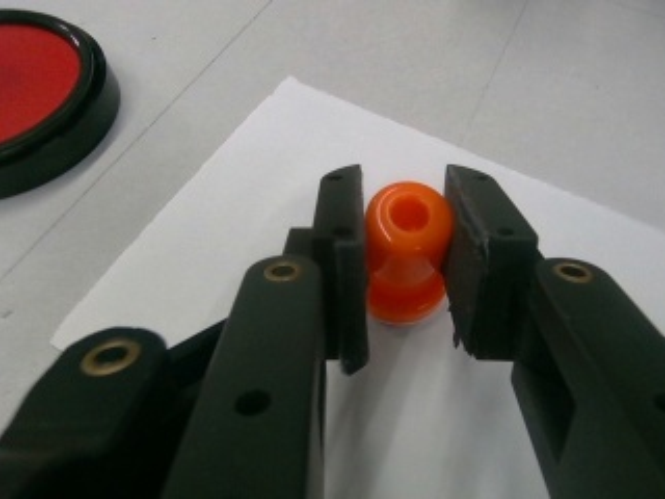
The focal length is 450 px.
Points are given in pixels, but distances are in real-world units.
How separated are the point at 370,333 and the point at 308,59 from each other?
4.10 inches

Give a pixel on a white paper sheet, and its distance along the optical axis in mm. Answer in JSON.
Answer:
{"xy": [647, 275], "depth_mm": 117}

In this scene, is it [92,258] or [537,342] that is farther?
[92,258]

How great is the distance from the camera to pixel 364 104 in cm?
15.0

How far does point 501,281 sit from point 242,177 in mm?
87

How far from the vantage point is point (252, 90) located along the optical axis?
0.15m

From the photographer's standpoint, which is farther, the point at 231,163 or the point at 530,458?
the point at 231,163

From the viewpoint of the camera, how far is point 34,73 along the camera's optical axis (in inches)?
5.60

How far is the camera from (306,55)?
0.536 feet

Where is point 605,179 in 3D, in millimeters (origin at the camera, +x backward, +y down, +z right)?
(-133, -22, 85)

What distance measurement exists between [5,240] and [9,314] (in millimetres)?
23

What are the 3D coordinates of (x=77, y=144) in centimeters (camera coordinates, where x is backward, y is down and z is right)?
(-13.7, -3.0, -7.3)

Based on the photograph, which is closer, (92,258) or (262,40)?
(92,258)

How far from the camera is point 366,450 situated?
9.9 cm

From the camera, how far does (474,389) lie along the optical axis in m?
0.10

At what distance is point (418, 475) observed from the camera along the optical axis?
96 mm

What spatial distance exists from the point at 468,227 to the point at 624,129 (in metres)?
0.10

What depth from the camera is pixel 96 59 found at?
0.478 feet
